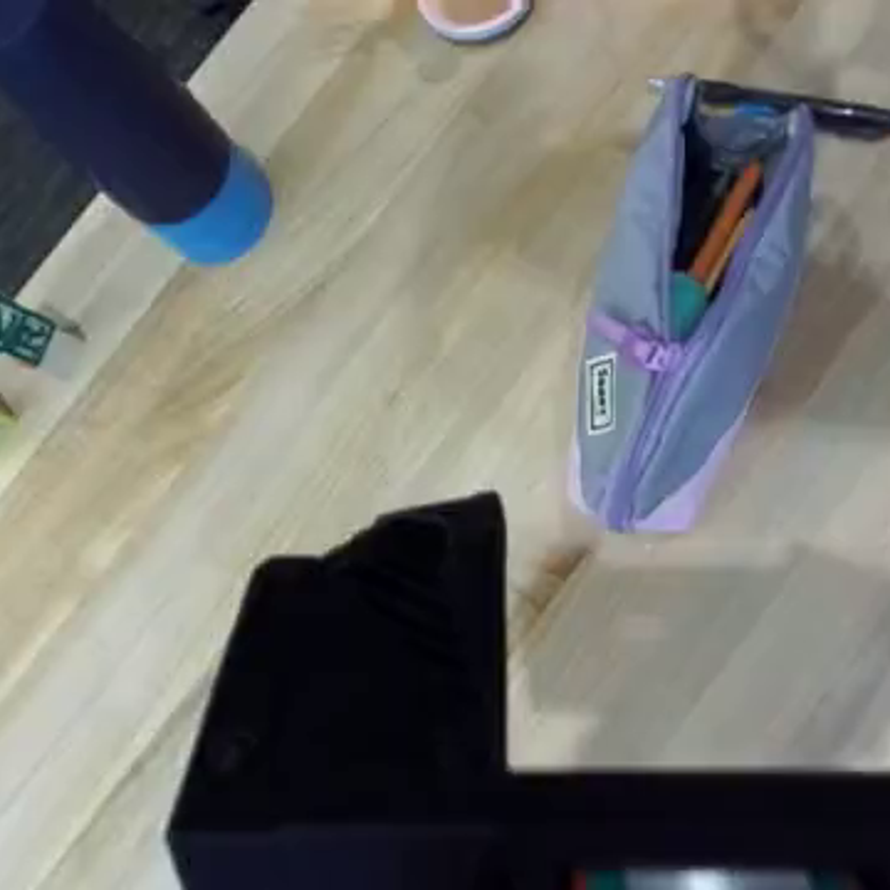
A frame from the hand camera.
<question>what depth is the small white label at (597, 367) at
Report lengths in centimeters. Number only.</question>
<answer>45</answer>
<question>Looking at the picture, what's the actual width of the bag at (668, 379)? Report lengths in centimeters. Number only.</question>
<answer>9</answer>
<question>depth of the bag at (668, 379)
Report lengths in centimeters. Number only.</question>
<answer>41</answer>
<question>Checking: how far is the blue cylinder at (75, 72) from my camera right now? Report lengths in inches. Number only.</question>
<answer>16</answer>
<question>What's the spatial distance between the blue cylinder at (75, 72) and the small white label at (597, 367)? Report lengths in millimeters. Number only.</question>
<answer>281</answer>
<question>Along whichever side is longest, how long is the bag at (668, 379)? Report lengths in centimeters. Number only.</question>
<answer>23</answer>
